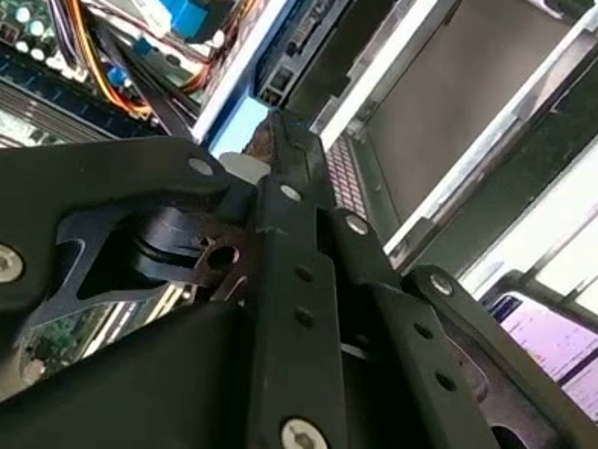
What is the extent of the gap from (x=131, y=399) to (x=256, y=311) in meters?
0.022

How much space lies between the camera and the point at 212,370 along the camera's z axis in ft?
0.262

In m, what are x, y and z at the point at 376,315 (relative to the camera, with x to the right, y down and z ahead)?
(0.013, 0.015, 0.103)

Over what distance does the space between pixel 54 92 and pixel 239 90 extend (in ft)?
0.527

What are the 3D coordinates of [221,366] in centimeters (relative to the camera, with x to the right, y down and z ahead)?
(-1.1, 1.9, 8.2)

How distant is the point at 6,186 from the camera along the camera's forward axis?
0.270ft

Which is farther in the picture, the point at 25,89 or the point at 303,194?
the point at 25,89

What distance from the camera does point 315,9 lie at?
0.189m

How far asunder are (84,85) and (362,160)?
0.159m

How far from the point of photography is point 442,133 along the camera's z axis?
27.1cm

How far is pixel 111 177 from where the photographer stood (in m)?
0.098

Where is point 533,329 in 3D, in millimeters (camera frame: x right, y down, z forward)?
(167, 75, 453)

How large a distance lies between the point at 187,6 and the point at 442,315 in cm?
9.3

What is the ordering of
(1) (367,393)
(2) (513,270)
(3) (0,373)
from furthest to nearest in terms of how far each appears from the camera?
(2) (513,270) → (1) (367,393) → (3) (0,373)

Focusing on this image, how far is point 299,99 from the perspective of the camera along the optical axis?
0.662 feet

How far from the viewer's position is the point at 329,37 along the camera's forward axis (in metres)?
0.192

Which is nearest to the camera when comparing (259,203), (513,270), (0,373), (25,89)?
(0,373)

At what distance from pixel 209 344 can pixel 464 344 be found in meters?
0.056

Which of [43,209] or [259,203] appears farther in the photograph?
[259,203]

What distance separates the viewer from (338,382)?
0.261 feet

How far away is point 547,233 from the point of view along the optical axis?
1.395 feet

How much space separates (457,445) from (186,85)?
239 millimetres

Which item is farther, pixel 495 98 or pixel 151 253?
pixel 495 98
